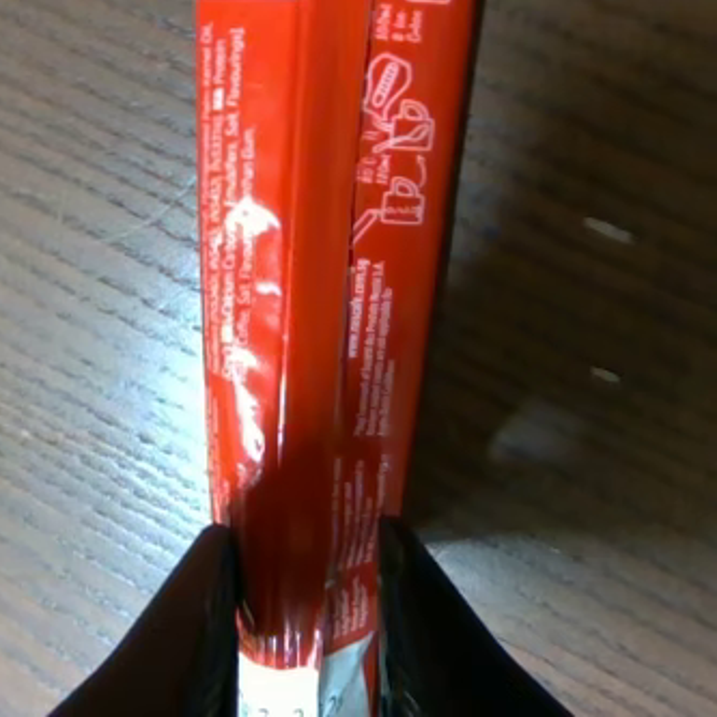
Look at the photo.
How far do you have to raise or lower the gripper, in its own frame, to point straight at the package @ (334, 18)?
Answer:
up 7.0 centimetres
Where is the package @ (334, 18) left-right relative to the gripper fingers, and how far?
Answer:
right 0.4 centimetres
